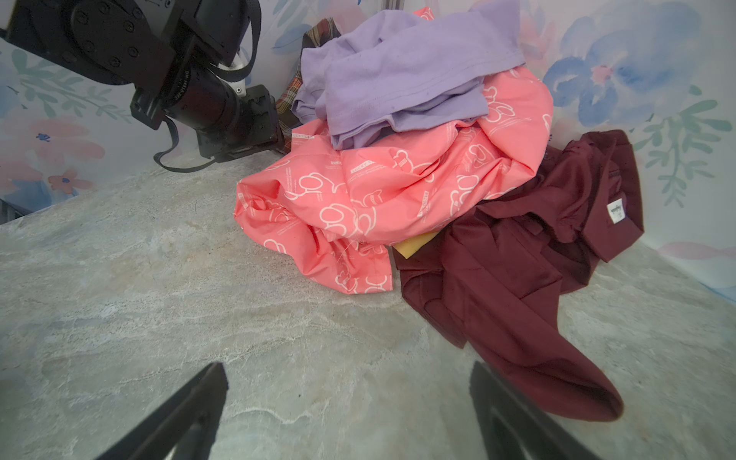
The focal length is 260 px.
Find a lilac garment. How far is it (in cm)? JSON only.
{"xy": [400, 74], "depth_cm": 28.7}
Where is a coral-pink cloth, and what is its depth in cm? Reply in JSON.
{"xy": [328, 205], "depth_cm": 27.3}
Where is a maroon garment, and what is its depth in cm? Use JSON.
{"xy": [487, 278], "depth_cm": 25.9}
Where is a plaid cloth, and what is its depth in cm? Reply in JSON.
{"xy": [323, 32], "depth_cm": 43.8}
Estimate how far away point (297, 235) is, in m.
0.290
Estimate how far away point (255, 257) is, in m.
0.329
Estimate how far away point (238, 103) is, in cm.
28.6
